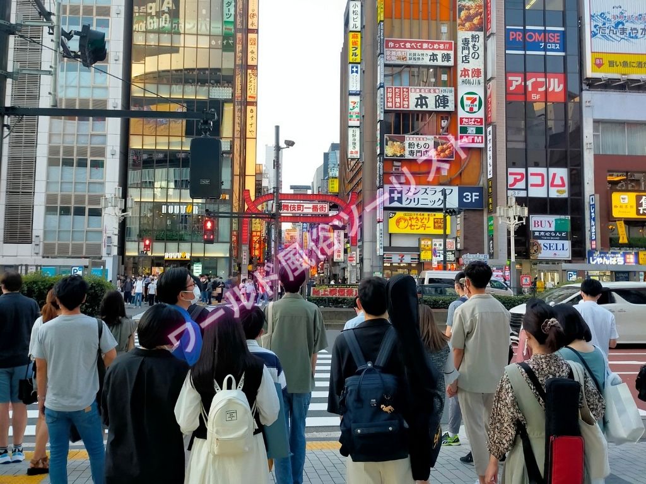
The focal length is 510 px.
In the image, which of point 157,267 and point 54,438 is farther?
point 157,267

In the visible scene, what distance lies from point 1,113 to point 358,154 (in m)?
41.3

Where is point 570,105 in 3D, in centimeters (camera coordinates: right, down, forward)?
(2014, -1111, 4188)

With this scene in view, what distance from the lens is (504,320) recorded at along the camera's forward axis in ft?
15.4

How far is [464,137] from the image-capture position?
41188 mm

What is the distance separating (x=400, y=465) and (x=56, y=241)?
145 ft

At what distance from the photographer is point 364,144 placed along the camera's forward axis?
43.1m

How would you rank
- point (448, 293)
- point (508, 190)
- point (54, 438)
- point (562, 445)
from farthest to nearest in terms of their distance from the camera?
point (508, 190) > point (448, 293) > point (54, 438) > point (562, 445)

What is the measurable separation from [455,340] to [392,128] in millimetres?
38326

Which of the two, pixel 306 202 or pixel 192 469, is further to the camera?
pixel 306 202

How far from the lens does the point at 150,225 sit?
151 ft

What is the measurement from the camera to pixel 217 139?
8.00 m

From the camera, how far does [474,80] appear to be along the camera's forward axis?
4116 cm

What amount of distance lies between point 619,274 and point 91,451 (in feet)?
112

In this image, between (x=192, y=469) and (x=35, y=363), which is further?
(x=35, y=363)

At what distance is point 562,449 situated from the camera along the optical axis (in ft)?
8.96

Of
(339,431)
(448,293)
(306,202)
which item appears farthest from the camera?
(306,202)

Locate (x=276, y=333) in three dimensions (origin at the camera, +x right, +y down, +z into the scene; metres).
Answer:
(-0.42, 0.83, 4.67)

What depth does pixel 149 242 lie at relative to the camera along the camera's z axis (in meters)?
44.6

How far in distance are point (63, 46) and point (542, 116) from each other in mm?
41180

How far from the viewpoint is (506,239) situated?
4047 cm

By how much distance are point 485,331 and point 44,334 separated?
369 cm

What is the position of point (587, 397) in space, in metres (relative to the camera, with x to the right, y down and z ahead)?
(1.58, 0.93, 3.07)
